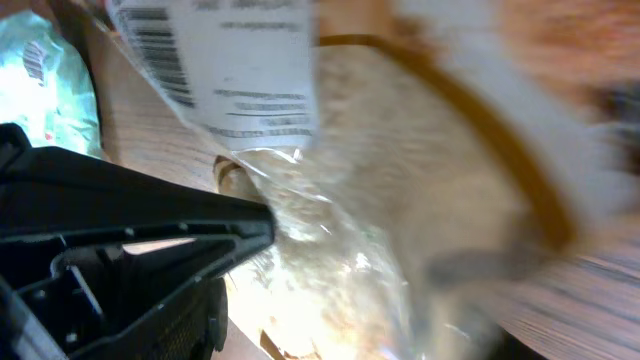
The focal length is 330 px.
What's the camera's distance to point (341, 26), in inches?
About 3.4 in.
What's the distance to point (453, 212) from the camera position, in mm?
90 mm, roughly.
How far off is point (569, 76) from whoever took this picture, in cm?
Around 6.8 cm.
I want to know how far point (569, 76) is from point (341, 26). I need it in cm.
Roughly 5.4 cm in a straight line.
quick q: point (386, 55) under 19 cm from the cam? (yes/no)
Yes
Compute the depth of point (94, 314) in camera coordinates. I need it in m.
Close to 0.106 m.
